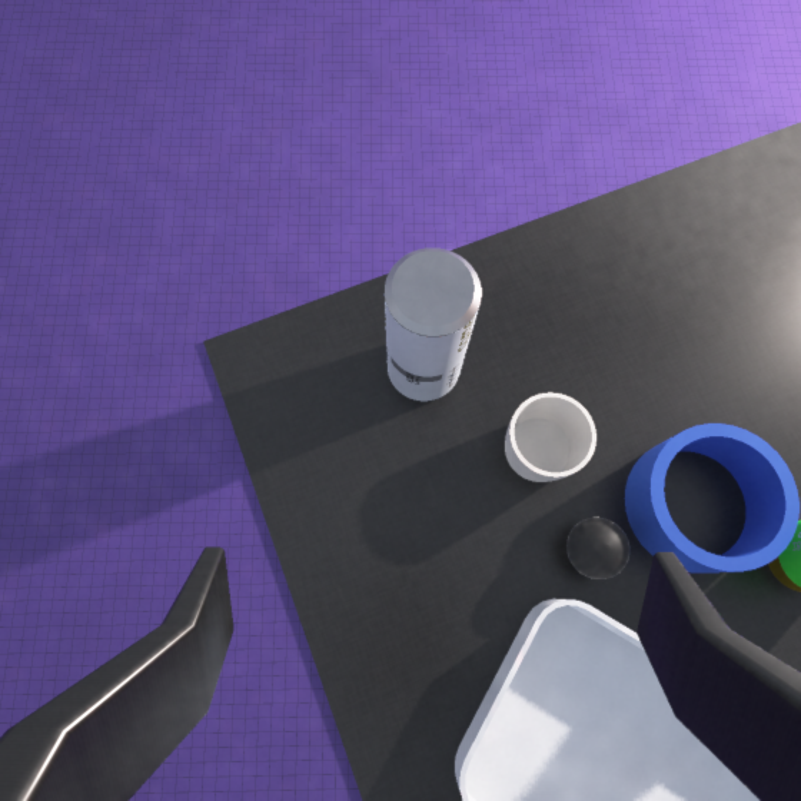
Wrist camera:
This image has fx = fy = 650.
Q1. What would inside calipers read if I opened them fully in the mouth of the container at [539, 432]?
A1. 50 mm

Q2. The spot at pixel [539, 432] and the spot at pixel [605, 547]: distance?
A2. 94 mm

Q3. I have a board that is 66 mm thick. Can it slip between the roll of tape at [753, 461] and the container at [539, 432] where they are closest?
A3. no

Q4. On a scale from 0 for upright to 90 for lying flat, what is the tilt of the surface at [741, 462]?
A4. 0 degrees

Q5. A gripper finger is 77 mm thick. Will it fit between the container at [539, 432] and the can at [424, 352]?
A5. no

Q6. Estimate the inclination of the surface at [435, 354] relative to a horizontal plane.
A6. 90 degrees

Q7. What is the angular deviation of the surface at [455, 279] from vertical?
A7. 90 degrees

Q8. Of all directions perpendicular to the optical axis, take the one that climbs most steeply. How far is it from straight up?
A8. 74 degrees

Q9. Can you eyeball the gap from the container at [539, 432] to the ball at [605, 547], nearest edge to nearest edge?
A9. 30 mm

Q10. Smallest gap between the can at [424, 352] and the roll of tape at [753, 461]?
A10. 138 mm

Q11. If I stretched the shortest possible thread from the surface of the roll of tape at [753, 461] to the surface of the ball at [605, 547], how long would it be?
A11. 14 mm

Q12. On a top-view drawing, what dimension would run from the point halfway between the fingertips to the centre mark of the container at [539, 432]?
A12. 134 mm

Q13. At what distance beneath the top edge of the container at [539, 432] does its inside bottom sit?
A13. 43 mm

